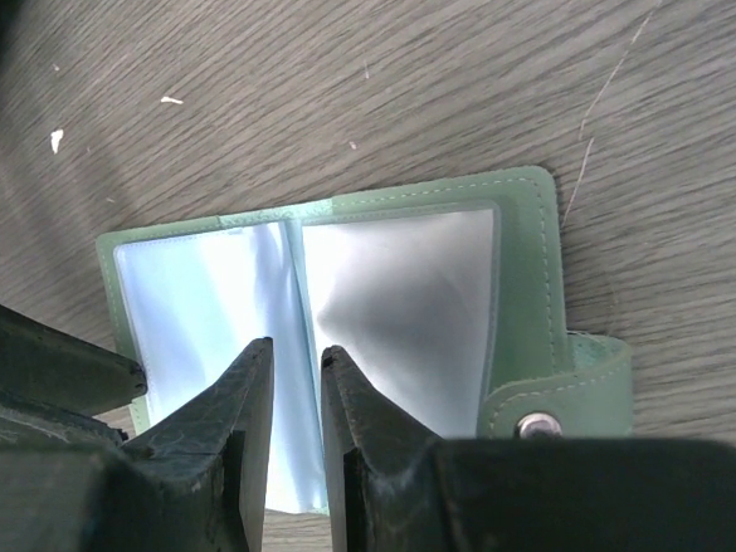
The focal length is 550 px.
- What's the camera's distance to the surface at (401, 418)? Round it.
- 0.09 m
- From the camera, how far is the surface at (276, 503)? Round it.
- 0.18 m
- Has the surface at (273, 223) got more than 0.07 m of space between it and the camera? True or false?
- true
- Relative to the camera, is the surface at (115, 152) farther off than the surface at (713, 341)? True or false?
- true
- Is the surface at (433, 284) further away from the camera than the surface at (160, 387)? True or false?
- false
- Find the distance between the surface at (273, 223) and the surface at (115, 152). Round it.
- 0.08 m
- Estimate the real-world distance between the surface at (713, 341) and the surface at (276, 503). Round it.
- 0.13 m
